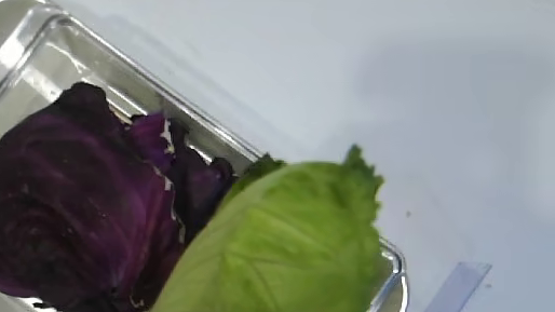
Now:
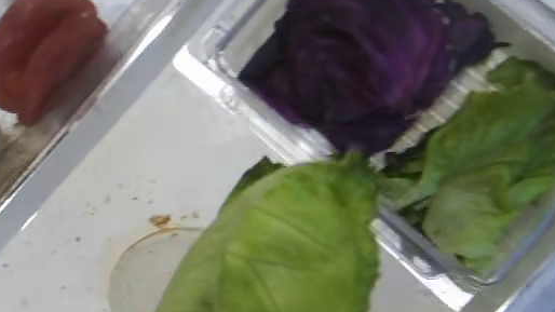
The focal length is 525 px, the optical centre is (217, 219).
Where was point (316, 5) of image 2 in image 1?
[16, 171]
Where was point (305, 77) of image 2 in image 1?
[16, 254]
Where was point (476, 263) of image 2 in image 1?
out of view
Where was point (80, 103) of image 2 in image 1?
out of view
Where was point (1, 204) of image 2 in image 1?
out of view
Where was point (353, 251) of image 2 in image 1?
moved
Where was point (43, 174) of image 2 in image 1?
out of view
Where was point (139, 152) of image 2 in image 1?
out of view
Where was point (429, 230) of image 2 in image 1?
out of view
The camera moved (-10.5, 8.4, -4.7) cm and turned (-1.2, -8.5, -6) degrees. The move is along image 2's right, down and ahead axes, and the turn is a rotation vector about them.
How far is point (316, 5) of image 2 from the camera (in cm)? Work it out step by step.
Match in image 1: (16, 171)
Lens distortion: small
Without the rotation = (16, 171) rotated by (1.2, 8.5, 6) degrees = (107, 146)
Parallax in x = 107 − 316 = -209 px
Pixels from centre = 107 − 217 = -110 px
Depth = (focal length × move right − pixels from centre × move ahead) ÷ parallax = (525 × (-10.5) − (-110) × (-4.7)) ÷ (-209) = (-5512.5 − 517) ÷ (-209) = -6029.5 ÷ (-209) = 28.8 cm
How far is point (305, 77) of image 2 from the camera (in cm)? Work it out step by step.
Match in image 1: (16, 254)
Lens distortion: small
Without the rotation = (16, 254) rotated by (1.2, 8.5, 6) degrees = (99, 225)
Parallax in x = 99 − 305 = -206 px
Pixels from centre = 99 − 217 = -118 px
Depth = (focal length × move right − pixels from centre × move ahead) ÷ parallax = (525 × (-10.5) − (-118) × (-4.7)) ÷ (-206) = (-5512.5 − 554.6) ÷ (-206) = -6067.1 ÷ (-206) = 29.5 cm
